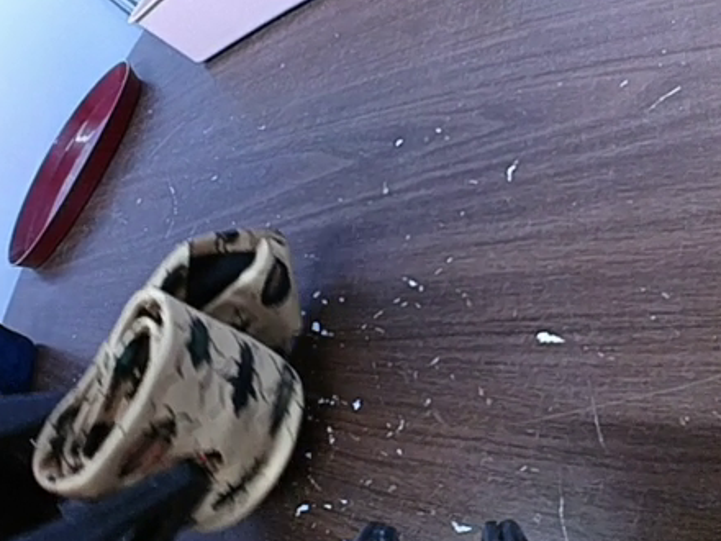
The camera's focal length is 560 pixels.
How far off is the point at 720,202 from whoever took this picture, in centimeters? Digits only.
14.1
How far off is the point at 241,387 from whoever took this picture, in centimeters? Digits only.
17.3
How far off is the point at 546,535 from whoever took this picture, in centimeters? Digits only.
13.8
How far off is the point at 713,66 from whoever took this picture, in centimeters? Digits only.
15.8
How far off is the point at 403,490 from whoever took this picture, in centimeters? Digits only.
17.4
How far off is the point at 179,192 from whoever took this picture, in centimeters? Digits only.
39.1
